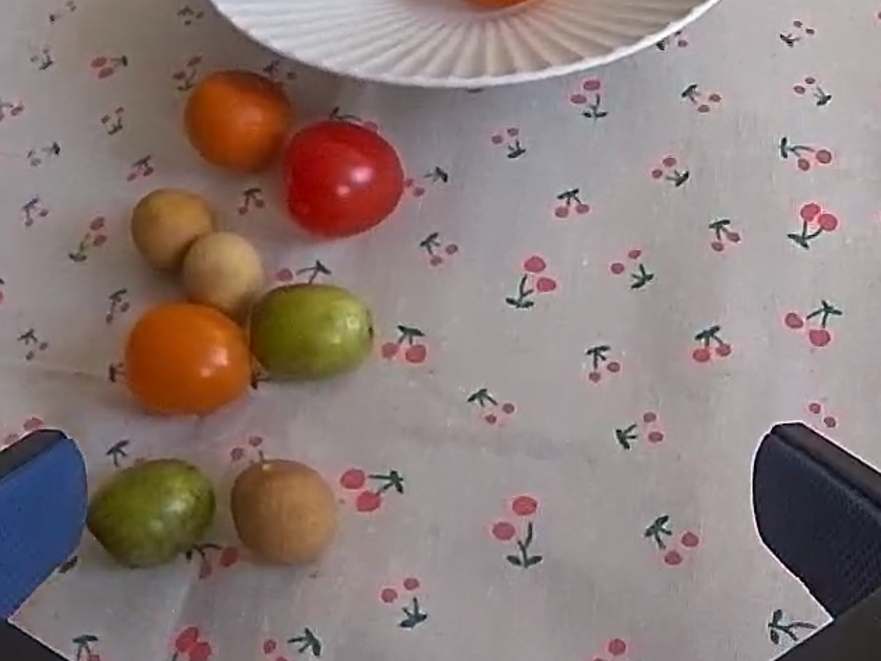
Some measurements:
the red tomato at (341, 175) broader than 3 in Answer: No.
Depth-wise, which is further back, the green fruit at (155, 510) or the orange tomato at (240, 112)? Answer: The orange tomato.
